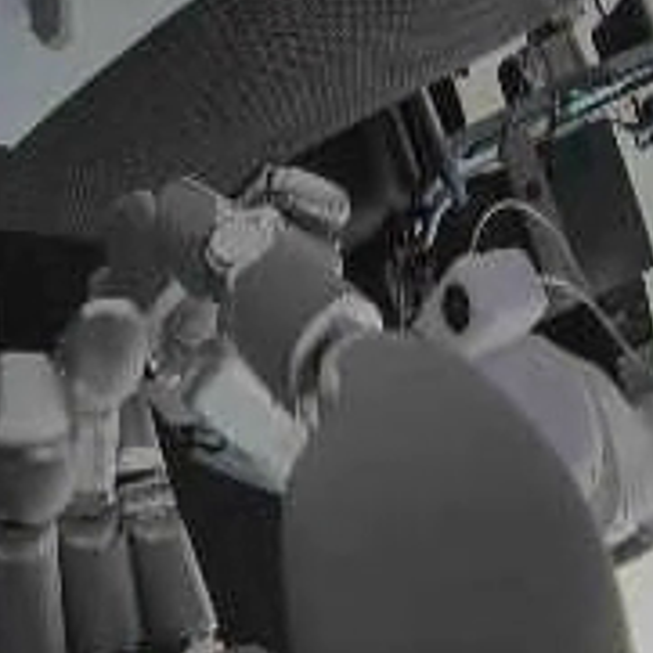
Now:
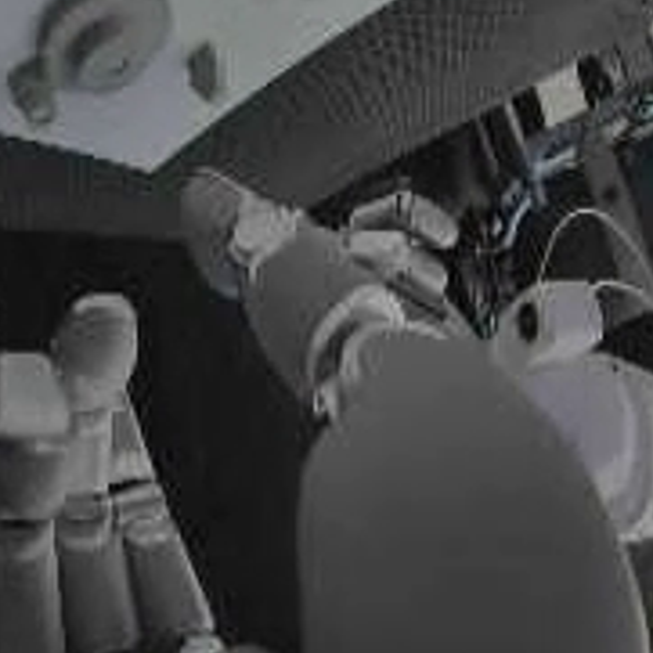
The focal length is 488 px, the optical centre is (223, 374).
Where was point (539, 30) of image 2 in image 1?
[459, 1]
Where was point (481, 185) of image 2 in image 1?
[402, 187]
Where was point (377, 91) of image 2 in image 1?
[278, 62]
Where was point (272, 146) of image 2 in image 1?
[158, 122]
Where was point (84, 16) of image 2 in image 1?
out of view
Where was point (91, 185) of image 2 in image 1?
out of view
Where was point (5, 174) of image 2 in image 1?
out of view
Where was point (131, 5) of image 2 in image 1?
out of view
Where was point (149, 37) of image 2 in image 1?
out of view
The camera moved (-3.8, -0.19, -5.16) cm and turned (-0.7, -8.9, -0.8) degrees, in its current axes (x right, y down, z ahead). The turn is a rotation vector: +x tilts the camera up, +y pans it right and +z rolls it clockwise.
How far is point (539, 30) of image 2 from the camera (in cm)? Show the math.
Match in image 1: (459, 1)
Lens distortion: too large to triangulate
Estimated depth ≈ 38.5 cm
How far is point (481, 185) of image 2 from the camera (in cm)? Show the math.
Match in image 1: (402, 187)
Lens distortion: too large to triangulate
Estimated depth ≈ 130.5 cm
